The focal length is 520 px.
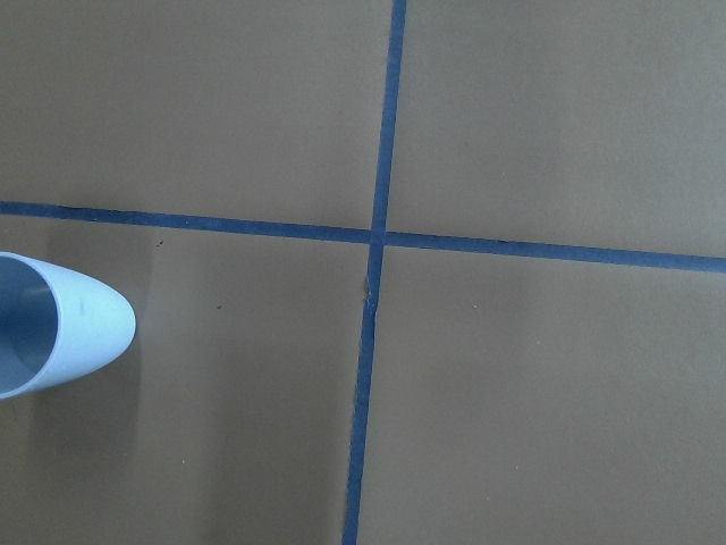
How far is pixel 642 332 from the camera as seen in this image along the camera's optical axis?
1.179 feet

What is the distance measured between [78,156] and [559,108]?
0.356 m

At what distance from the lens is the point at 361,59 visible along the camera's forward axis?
38.7cm

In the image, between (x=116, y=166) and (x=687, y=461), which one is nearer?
(x=687, y=461)

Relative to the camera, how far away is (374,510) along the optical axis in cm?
36.1

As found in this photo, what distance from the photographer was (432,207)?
375 millimetres

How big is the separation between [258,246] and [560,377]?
0.231 metres

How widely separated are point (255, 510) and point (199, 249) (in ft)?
0.620

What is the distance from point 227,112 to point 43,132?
0.468 ft

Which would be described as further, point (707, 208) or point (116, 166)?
point (116, 166)

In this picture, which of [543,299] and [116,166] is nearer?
[543,299]

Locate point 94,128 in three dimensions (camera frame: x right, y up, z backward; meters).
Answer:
(-0.203, 0.107, -0.395)

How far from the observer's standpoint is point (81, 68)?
1.312 ft

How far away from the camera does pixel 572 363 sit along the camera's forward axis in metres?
0.360

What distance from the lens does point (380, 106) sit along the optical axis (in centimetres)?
38.3

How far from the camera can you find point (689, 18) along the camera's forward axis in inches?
14.73

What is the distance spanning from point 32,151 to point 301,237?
0.218 m

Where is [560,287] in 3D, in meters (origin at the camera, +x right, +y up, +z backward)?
(0.137, -0.012, -0.365)

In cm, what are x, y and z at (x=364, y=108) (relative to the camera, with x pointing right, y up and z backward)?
(0.0, 11.9, -38.3)

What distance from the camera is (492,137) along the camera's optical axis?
0.376m

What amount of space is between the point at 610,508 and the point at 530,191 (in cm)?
22.2
